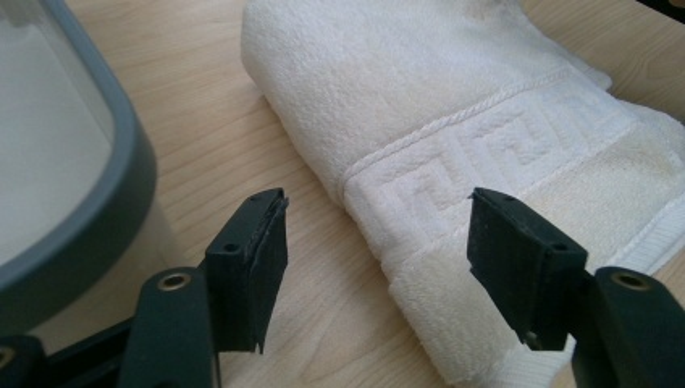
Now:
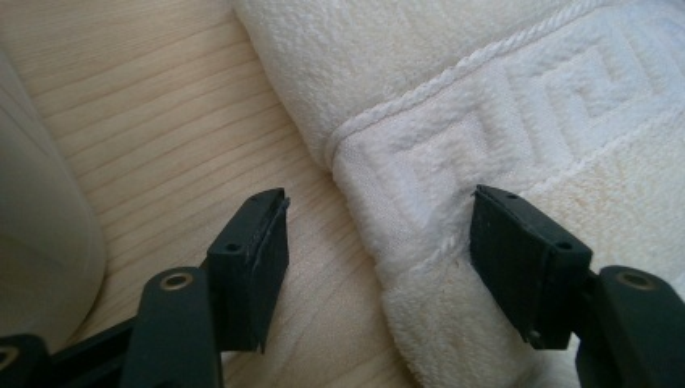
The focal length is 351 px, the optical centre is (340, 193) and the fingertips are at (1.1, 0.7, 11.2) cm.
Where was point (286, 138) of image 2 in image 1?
[309, 192]
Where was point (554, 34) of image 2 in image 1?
[488, 111]
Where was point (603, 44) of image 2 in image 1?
[524, 116]
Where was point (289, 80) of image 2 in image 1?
[310, 146]
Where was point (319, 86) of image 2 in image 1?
[329, 148]
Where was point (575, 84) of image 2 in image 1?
[508, 143]
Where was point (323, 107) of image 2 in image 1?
[332, 161]
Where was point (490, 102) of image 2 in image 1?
[447, 152]
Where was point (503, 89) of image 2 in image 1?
[455, 145]
